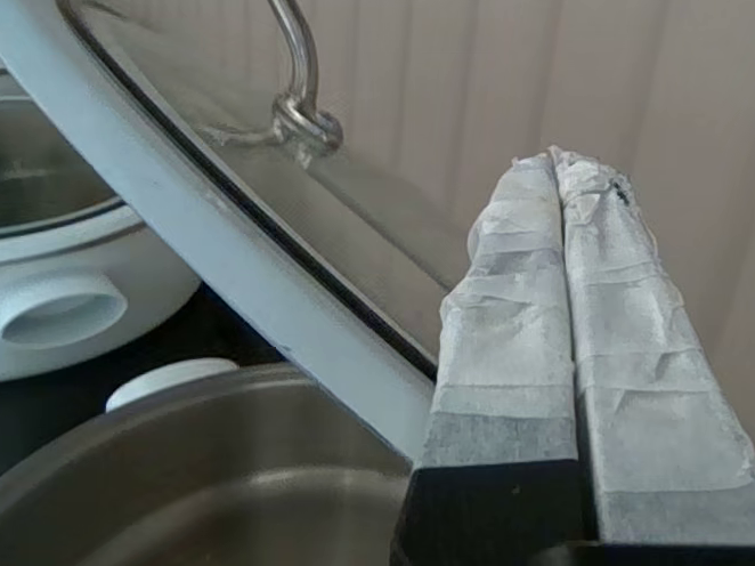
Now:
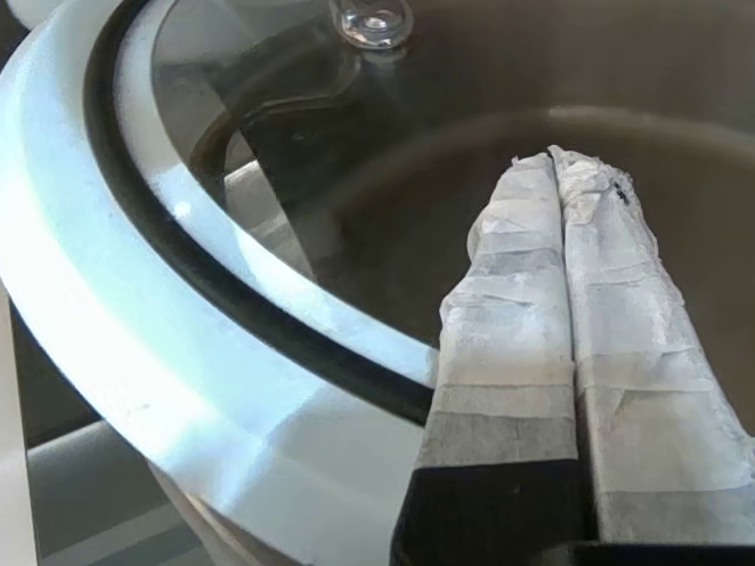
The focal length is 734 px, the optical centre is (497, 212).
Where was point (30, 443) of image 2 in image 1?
out of view
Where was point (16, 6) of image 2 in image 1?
out of view
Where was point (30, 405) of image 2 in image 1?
out of view
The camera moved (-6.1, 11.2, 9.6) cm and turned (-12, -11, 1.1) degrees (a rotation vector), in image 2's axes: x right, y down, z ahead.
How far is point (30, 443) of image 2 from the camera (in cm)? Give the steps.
Match in image 1: out of view, so can't triangulate
Estimated depth ≈ 27.0 cm
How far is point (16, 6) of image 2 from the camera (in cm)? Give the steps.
Match in image 1: out of view, so can't triangulate
Estimated depth ≈ 48.3 cm
